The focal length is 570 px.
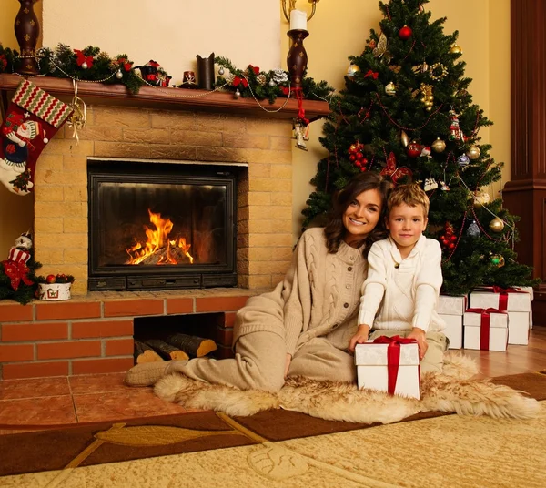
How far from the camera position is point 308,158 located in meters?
3.60

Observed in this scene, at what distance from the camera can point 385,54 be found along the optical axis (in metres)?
3.38

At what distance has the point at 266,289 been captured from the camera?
3.03m

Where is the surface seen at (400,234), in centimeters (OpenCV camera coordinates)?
(50, -4, 226)

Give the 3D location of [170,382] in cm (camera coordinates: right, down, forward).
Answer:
(-39, 52, 216)

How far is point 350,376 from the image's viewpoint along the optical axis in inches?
82.6

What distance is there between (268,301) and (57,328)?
956mm

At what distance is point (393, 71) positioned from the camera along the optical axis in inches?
131

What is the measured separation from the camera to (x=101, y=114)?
2775 millimetres

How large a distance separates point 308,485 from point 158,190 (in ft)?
6.60

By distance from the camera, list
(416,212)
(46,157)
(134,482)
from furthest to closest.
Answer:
1. (46,157)
2. (416,212)
3. (134,482)

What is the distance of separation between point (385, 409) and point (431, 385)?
0.29 meters

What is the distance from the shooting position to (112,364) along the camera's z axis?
2613 mm

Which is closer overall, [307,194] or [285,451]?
[285,451]

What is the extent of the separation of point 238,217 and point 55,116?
3.59 ft

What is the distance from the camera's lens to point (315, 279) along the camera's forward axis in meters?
2.37

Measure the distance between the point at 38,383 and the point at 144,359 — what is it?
485 mm

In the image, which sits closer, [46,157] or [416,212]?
[416,212]

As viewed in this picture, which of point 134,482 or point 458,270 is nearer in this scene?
point 134,482

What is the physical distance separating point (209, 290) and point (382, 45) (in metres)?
1.78

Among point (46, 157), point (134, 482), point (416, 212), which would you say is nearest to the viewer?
point (134, 482)

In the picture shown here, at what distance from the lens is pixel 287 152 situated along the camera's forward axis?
3137 millimetres

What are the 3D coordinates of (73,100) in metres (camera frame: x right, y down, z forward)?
(-0.92, -0.66, 2.63)
